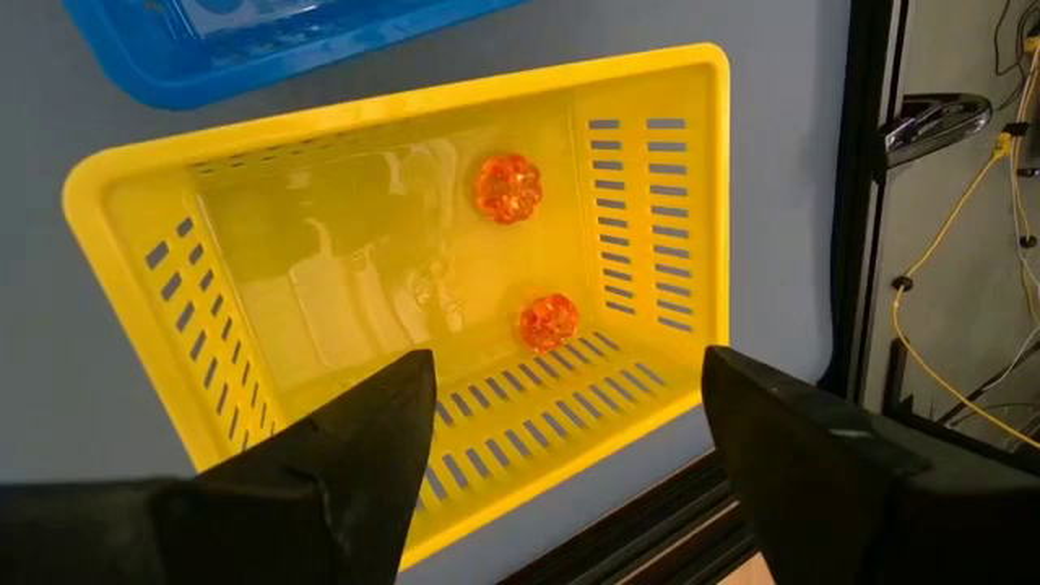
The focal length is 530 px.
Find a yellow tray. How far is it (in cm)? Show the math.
Position in the image: (212, 244)
Edges: (149, 378), (728, 270)
Size in pixels = sqrt((728 - 149)^2 + (378 - 270)^2) = 589 px
True size ≈ 15.5 cm
Distance from the camera = focal length * true size / size in pixels = 530 * 15.5 / 589 = 13.9 cm
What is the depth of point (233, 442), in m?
0.116
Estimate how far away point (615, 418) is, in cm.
17.4
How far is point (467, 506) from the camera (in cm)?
15.0
